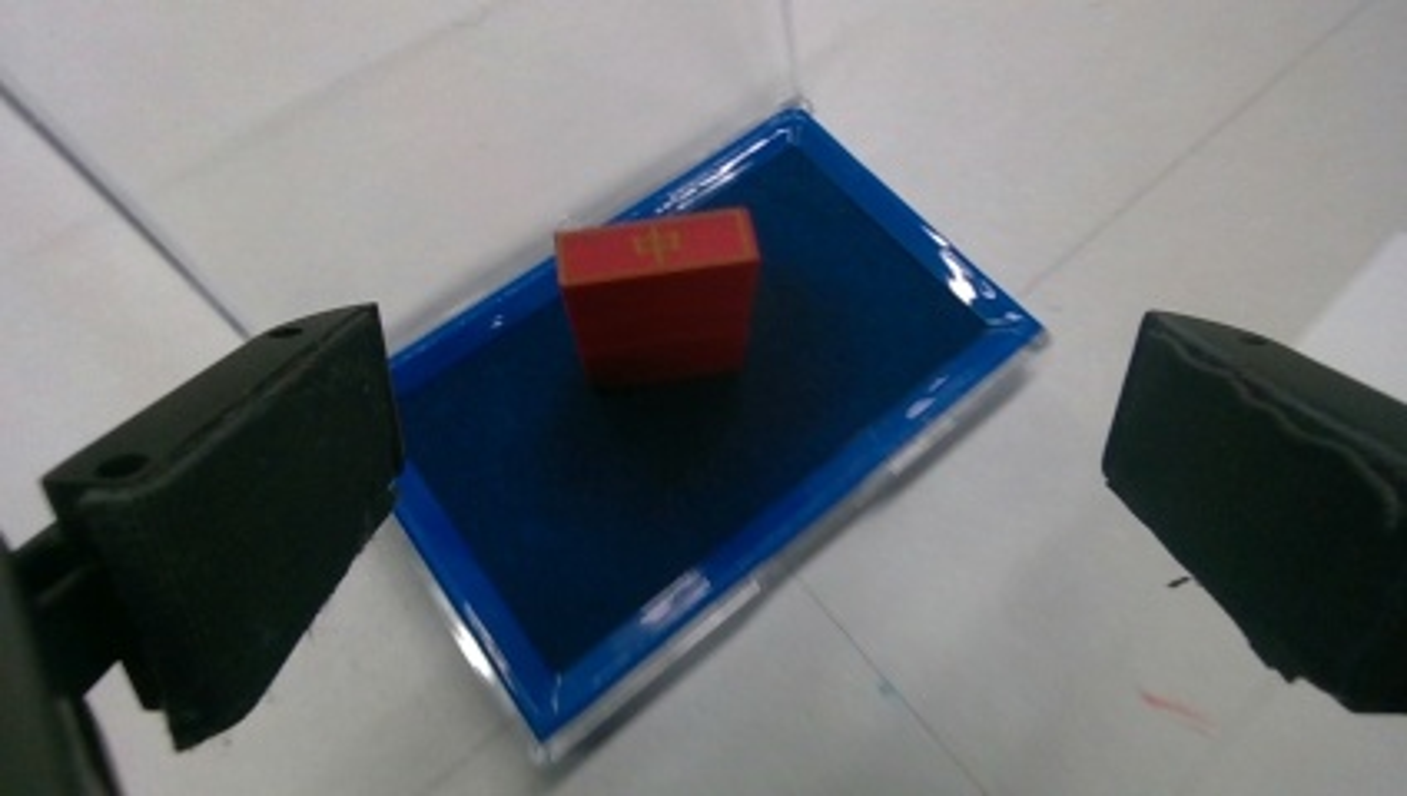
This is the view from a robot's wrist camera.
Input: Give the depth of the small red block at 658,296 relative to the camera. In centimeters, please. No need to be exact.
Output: 12 centimeters.
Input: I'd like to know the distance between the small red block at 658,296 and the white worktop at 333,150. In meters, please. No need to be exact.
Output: 0.13 meters.
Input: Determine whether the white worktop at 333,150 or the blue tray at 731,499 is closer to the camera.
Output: The blue tray.
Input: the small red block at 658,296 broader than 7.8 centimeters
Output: No.
